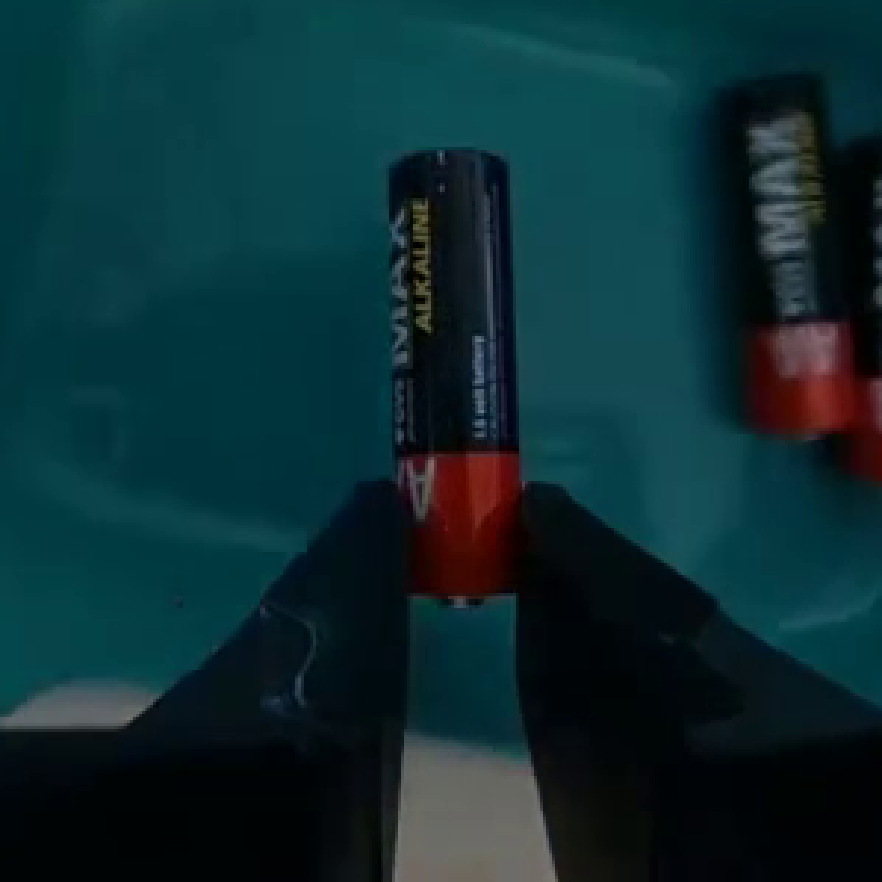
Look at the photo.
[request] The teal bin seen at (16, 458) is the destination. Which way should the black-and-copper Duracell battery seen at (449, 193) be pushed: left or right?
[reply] left
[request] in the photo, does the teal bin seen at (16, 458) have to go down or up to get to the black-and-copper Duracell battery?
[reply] up
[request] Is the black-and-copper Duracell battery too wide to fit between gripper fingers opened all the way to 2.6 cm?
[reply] no
